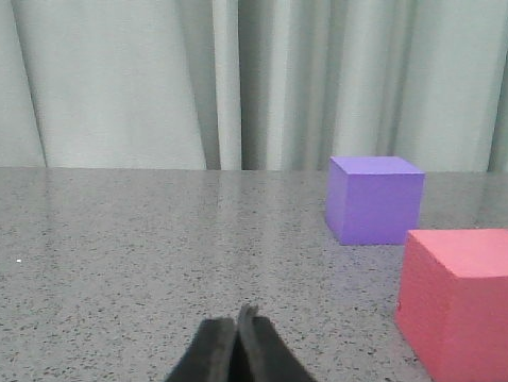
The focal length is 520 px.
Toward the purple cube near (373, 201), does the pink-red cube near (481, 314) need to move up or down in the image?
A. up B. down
A
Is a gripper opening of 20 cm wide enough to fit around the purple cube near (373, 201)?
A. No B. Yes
B
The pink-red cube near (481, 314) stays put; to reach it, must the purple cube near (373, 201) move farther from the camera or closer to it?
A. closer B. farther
A
